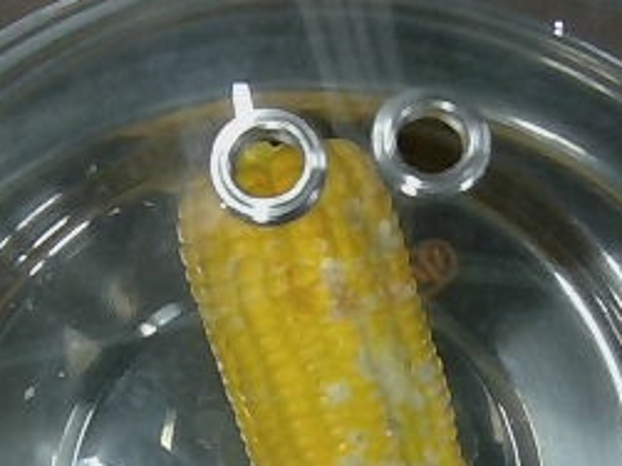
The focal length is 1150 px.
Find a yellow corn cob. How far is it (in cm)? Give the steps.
Location: (315, 320)
Edges: (236, 412), (432, 350)
Span in the image = sqrt((432 - 236)^2 + (412 - 350)^2) = 206 px
True span: about 4.8 cm
Depth = focal length * true span / span in the image = 1150 * 4.8 / 206 = 26.8 cm
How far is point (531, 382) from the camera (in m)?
0.293
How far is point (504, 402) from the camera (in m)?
0.299
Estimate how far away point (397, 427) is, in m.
0.265
